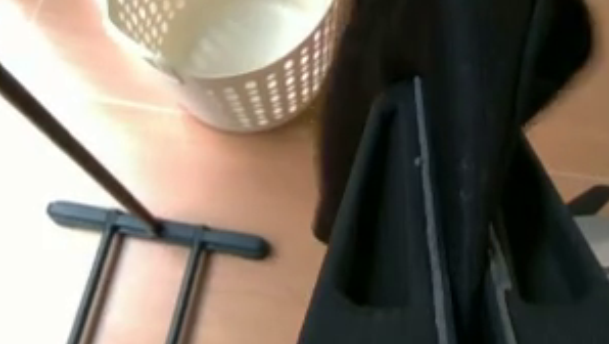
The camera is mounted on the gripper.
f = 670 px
farther object (the surface at (587, 195) | the surface at (195, 162))	the surface at (195, 162)
the surface at (72, 271) observed depth	1.2 m
sensor-to-surface at (19, 162) distance	1.3 m
Euclidean distance the surface at (587, 195) to the surface at (19, 162)	1.0 m
depth to the surface at (203, 150)	1.3 m
measured depth of the surface at (193, 99)	1.1 m
